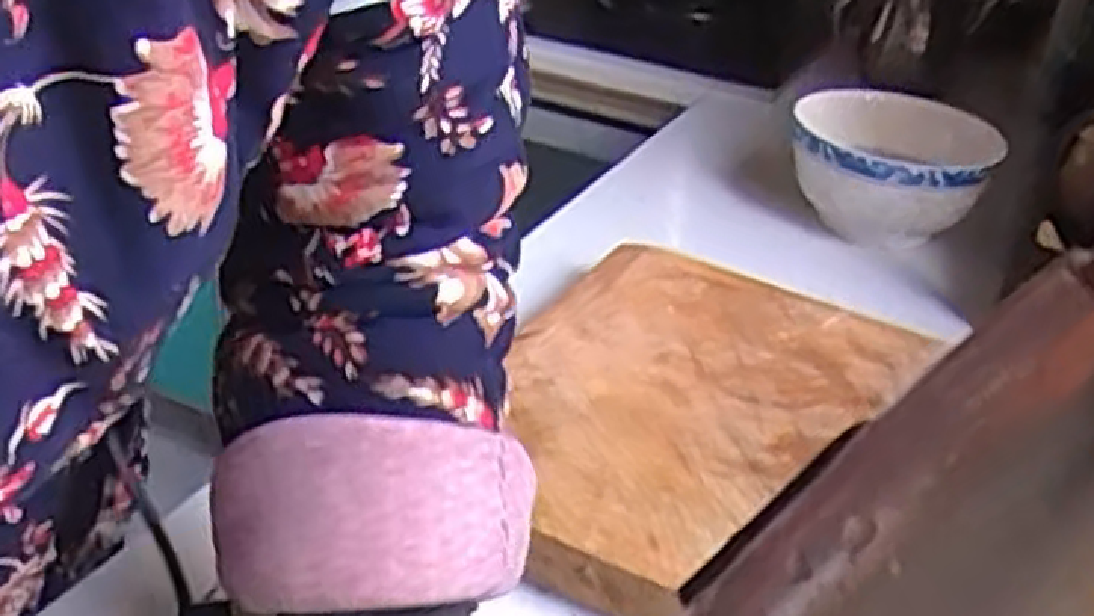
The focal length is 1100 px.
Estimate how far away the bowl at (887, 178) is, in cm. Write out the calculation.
Opposite edges: (791, 149), (1008, 149)
Real span ≈ 16.3 cm
Span in pixels = 1008 - 791 = 217 px
Distance from the camera = focal length * real span / span in pixels = 1100 * 16.3 / 217 = 82.6 cm
